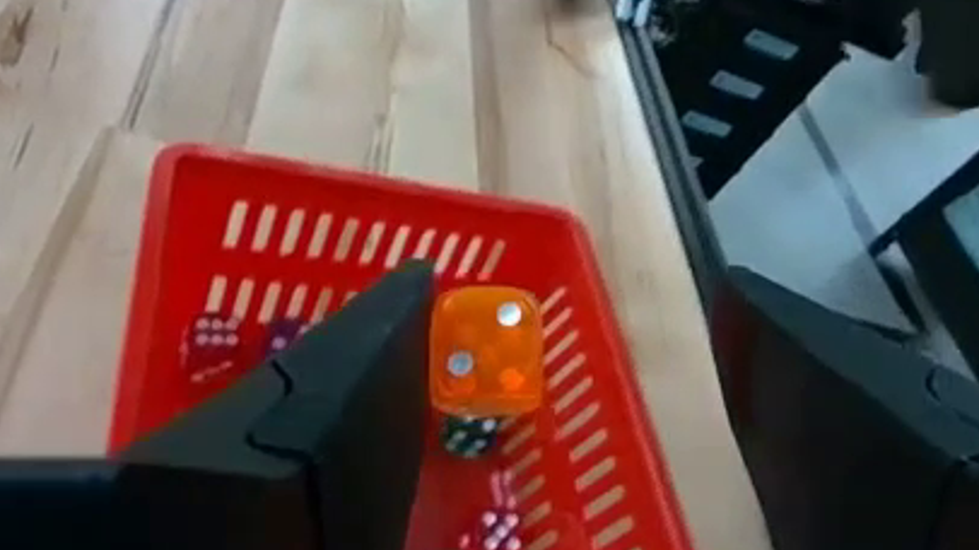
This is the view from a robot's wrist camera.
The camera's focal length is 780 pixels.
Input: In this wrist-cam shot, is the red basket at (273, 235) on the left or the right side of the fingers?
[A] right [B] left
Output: [B]
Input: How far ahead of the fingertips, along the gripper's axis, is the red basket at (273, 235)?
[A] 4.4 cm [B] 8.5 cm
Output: [B]
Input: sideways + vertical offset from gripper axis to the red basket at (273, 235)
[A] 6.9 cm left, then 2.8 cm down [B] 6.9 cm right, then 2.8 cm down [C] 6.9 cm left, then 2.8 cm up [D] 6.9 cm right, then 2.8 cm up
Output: [A]
